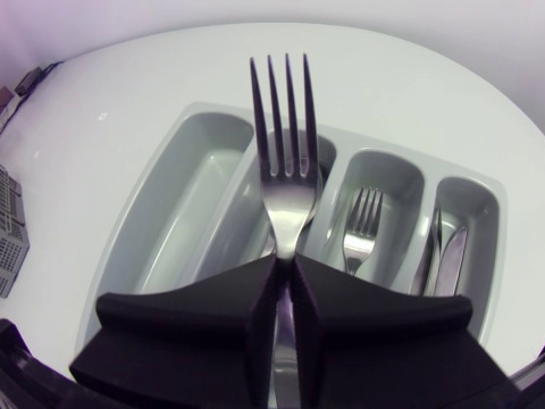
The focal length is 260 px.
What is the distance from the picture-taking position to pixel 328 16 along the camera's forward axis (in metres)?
0.352

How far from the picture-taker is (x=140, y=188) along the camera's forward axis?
0.196m

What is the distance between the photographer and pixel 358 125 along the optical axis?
0.250 m

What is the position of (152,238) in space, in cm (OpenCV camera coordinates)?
(-11.1, 3.2, 22.0)

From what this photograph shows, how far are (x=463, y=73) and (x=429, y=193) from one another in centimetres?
27.6

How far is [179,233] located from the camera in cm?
23.2

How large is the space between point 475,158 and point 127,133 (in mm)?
439

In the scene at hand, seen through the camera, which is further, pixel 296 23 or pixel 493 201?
pixel 296 23

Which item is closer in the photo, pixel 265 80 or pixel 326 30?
pixel 265 80

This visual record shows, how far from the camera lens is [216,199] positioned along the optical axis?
0.241 metres

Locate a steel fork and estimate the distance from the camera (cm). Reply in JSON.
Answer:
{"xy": [292, 202], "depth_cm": 11.3}

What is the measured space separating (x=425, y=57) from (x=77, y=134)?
1.940 ft

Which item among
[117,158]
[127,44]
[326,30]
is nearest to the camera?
[117,158]

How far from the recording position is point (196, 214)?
238 mm

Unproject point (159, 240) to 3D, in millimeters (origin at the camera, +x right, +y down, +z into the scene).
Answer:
(-107, 35, 227)

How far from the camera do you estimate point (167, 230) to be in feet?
0.761

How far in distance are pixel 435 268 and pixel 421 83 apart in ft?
0.765

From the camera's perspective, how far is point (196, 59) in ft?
1.197
